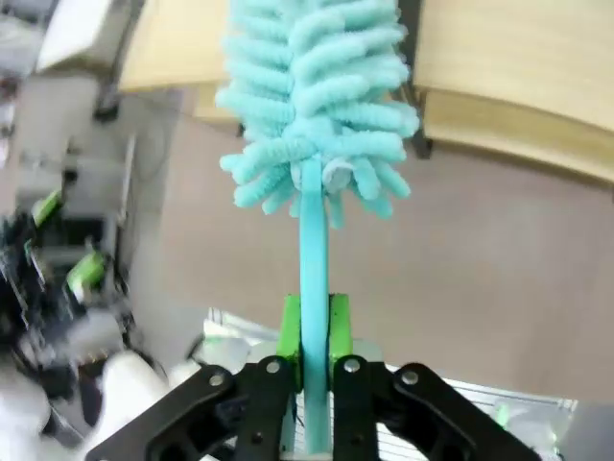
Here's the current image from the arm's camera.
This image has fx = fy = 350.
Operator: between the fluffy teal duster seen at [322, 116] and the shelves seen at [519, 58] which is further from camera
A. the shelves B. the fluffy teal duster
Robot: A.
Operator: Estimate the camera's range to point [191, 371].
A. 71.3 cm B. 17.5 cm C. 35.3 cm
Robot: A.
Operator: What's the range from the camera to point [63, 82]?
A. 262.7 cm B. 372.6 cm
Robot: A.
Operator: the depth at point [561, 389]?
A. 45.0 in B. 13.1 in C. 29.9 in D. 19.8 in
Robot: D.
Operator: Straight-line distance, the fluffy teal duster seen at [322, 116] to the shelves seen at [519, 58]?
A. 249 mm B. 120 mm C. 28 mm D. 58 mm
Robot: A.
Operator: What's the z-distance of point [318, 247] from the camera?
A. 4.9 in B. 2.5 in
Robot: A.
